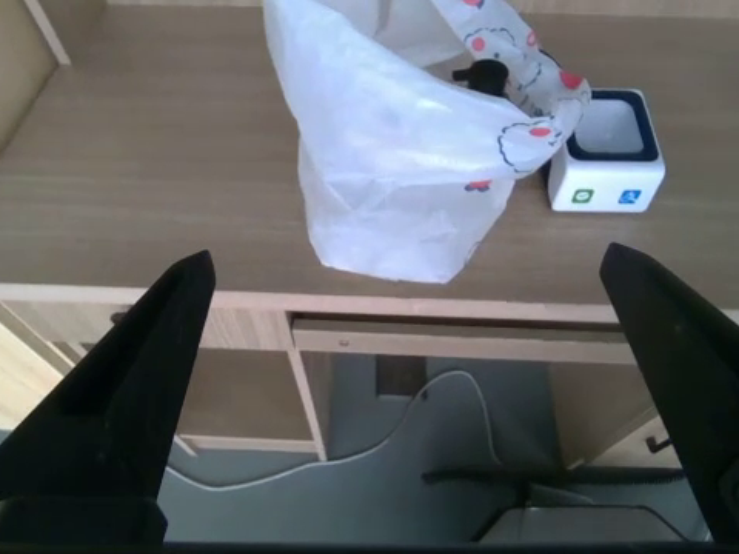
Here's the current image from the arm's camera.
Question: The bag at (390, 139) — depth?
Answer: roughly 34.6 centimeters

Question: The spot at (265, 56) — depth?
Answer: roughly 64.7 centimeters

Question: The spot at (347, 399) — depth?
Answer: roughly 111.0 centimeters

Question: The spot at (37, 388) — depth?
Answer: roughly 78.3 centimeters

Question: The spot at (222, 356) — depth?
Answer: roughly 105.5 centimeters

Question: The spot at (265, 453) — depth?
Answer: roughly 103.7 centimeters

